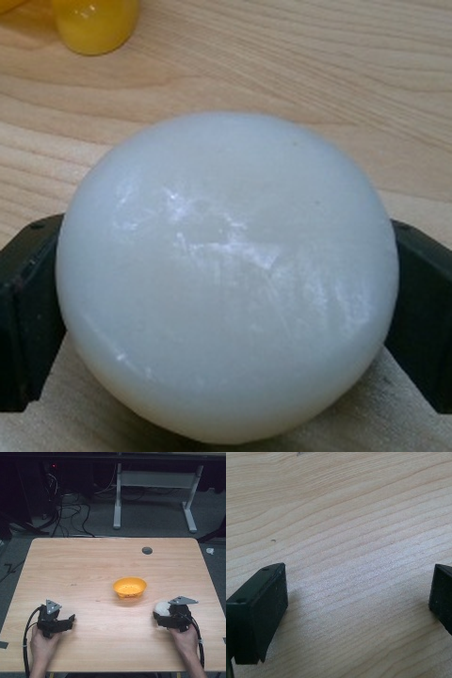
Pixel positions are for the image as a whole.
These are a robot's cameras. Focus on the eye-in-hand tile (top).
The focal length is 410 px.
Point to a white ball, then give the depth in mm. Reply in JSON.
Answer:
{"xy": [225, 274], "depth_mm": 67}

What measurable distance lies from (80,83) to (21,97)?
0.021 meters

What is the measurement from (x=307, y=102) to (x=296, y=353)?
98 mm

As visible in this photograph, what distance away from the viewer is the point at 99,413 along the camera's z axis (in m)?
0.093

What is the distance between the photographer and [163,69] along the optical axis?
14.5 cm

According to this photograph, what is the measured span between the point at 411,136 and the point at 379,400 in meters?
0.079

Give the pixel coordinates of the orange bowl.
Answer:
(65,16)

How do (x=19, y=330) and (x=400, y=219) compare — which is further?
(x=400, y=219)

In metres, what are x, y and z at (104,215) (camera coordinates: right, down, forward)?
(-0.022, -0.002, 0.072)

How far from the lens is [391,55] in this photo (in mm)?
150

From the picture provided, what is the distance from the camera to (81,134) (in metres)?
0.131

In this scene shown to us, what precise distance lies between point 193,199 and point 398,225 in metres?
0.048

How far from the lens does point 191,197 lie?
0.073 meters

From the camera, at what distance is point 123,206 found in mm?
72

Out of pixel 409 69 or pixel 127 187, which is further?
pixel 409 69

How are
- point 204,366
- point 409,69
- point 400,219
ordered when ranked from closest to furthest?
point 204,366, point 400,219, point 409,69

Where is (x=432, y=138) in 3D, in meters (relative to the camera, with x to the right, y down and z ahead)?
(0.063, -0.027, 0.133)

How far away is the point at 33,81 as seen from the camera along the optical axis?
141mm

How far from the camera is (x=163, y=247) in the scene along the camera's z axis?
69 mm
